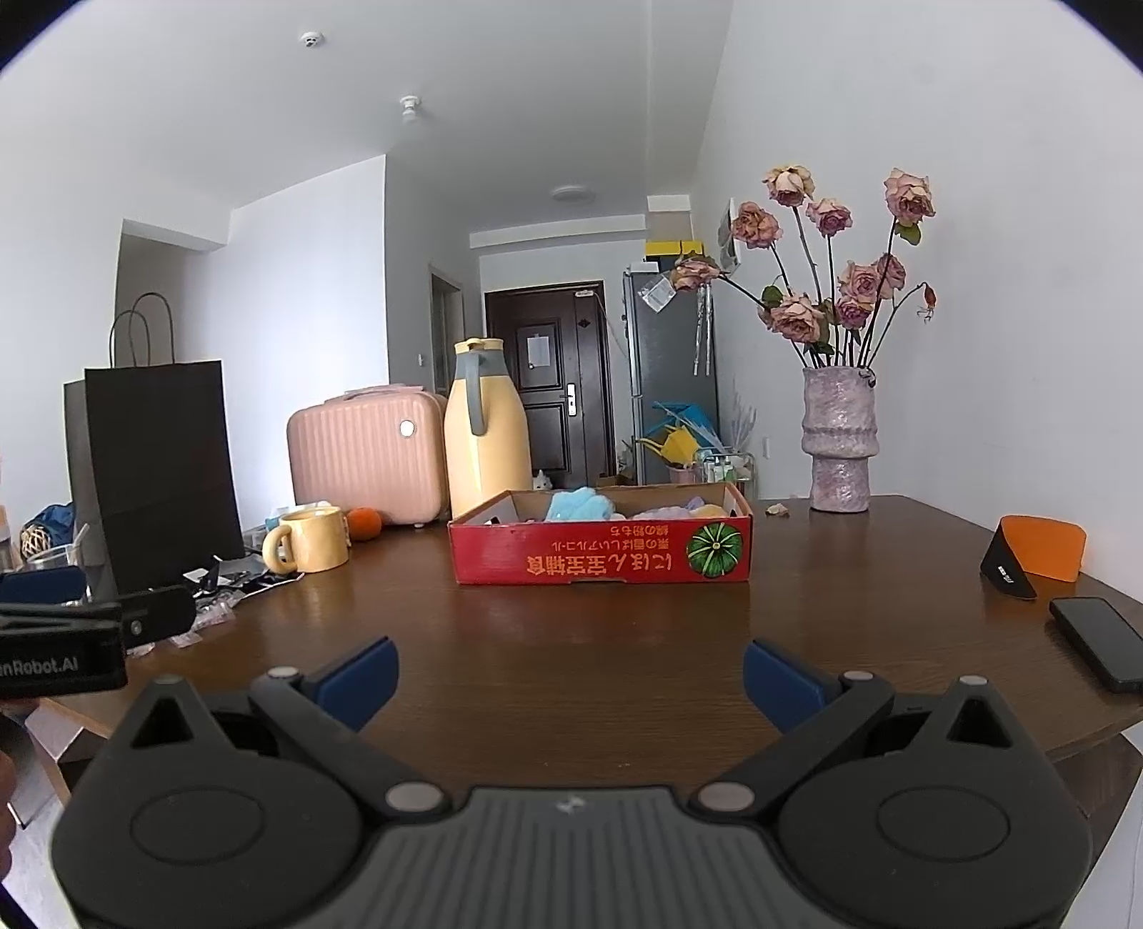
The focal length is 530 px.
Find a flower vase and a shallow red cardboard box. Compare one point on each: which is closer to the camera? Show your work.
Flower vase: at (840, 447), depth ~ 77.9 cm
Shallow red cardboard box: at (601, 554), depth ~ 56.6 cm
Depths: 56.6 < 77.9
Closer to the camera: shallow red cardboard box
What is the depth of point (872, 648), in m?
0.361
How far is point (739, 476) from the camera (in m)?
2.343
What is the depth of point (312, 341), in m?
2.976
